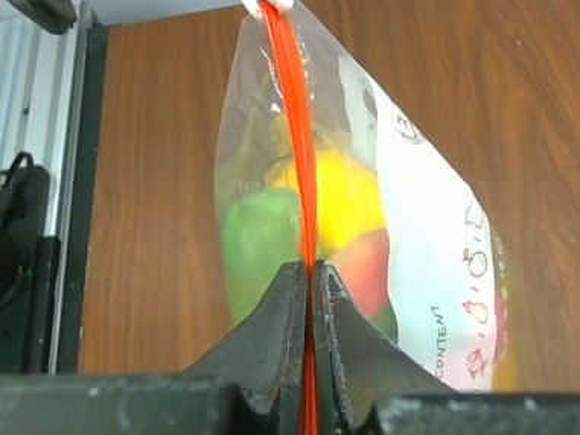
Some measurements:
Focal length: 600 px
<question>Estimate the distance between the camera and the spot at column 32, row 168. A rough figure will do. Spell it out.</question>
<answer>fifty-three centimetres</answer>
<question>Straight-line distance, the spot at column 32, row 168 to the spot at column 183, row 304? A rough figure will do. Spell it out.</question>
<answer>twenty centimetres</answer>
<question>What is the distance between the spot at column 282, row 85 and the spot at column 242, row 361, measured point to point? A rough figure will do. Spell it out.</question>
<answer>ten centimetres</answer>
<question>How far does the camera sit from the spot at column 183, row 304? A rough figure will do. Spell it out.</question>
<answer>forty-six centimetres</answer>
